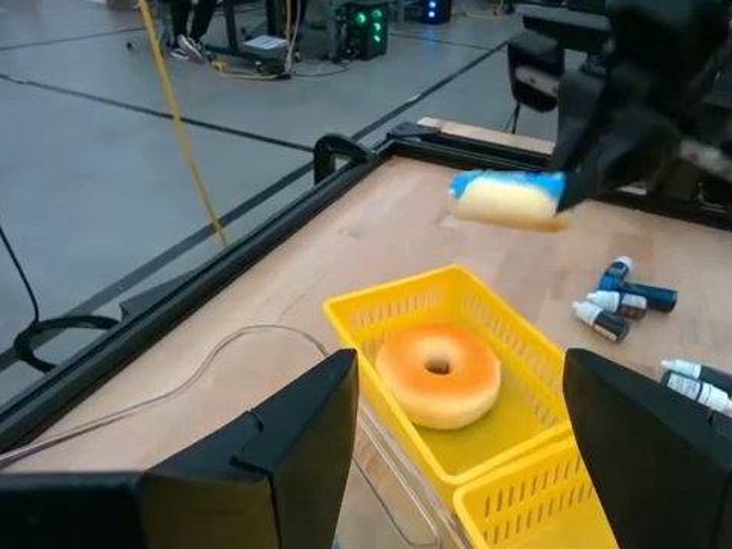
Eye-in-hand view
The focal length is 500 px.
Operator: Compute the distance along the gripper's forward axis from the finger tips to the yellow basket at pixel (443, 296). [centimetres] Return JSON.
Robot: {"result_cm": 24.0}
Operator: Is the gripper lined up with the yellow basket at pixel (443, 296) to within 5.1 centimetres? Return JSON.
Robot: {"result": false}
